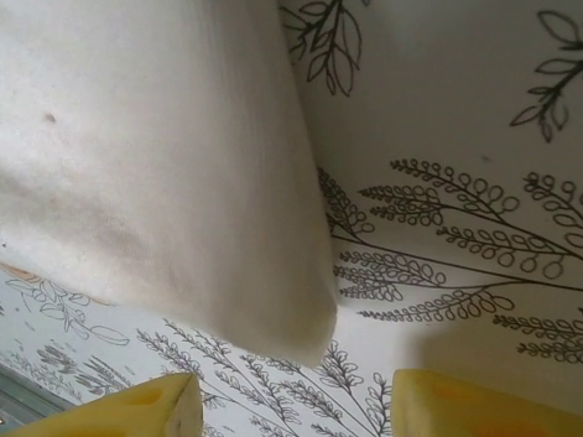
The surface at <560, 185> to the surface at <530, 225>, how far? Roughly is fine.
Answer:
8 mm
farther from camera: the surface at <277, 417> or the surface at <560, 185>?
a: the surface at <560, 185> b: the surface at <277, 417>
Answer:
b
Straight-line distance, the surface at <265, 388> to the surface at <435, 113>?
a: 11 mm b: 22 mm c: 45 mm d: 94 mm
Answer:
d
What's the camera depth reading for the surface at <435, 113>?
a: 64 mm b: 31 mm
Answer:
a
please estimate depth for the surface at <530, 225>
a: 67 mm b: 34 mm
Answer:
a
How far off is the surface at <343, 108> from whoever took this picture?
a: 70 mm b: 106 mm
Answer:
a
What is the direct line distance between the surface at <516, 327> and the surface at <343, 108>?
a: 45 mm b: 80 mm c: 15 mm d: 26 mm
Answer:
a
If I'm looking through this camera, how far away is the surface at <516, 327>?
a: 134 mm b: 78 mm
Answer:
b
